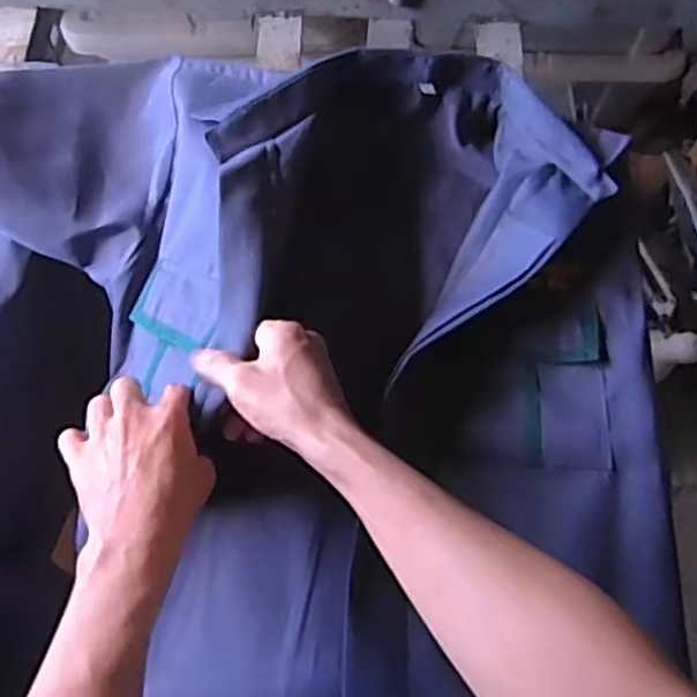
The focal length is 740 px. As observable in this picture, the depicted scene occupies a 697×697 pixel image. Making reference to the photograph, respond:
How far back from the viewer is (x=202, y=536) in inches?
23.71

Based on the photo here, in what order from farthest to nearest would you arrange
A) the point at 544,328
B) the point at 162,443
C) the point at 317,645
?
the point at 544,328 → the point at 317,645 → the point at 162,443

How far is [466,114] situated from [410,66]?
0.253 ft

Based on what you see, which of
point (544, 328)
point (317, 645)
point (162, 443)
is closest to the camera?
point (162, 443)

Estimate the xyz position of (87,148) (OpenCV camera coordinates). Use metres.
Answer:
(-0.244, -0.188, 0.657)

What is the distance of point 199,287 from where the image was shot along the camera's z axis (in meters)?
0.613

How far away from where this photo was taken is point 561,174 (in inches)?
25.95

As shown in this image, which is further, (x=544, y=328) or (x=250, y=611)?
(x=544, y=328)

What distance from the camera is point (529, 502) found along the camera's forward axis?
2.005ft

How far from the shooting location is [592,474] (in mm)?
609

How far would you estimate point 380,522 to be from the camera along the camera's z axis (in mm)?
469

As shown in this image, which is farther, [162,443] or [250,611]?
[250,611]

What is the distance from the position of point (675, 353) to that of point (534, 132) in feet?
2.640

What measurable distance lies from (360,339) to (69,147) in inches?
12.57

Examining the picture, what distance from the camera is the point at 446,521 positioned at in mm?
450

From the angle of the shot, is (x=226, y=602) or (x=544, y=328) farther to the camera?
(x=544, y=328)

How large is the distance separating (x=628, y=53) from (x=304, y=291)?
1.153m

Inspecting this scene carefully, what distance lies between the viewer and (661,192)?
1347 mm

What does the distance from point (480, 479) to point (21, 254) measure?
0.457 metres

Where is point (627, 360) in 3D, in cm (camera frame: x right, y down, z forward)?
(22.6, 0.5, 63.5)

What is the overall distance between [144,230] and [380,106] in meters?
0.245

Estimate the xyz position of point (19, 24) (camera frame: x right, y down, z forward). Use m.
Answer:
(-0.373, -0.367, 0.777)

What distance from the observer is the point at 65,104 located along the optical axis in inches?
25.71
